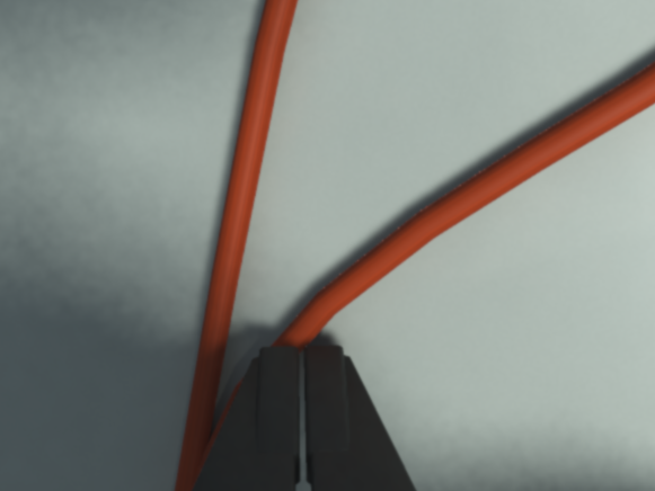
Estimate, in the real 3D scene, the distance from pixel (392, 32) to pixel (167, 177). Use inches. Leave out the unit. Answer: 2.0
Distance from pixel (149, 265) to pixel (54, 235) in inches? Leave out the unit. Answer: 0.9
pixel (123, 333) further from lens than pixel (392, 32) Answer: yes
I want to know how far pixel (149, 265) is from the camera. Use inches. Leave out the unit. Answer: 5.2
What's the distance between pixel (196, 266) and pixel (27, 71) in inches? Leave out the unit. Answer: 2.0
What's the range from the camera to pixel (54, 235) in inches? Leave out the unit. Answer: 5.4
